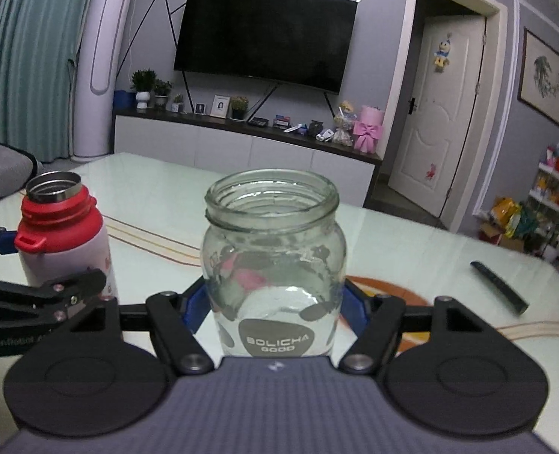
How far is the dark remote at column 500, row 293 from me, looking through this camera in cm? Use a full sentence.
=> The depth at the dark remote at column 500, row 293 is 37.8 cm.
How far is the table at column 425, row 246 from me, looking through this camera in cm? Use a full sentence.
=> The depth of the table at column 425, row 246 is 49.3 cm.
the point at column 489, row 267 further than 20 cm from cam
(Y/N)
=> Y
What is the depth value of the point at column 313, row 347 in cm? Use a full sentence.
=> The z-distance from the camera to the point at column 313, row 347 is 11.2 cm.
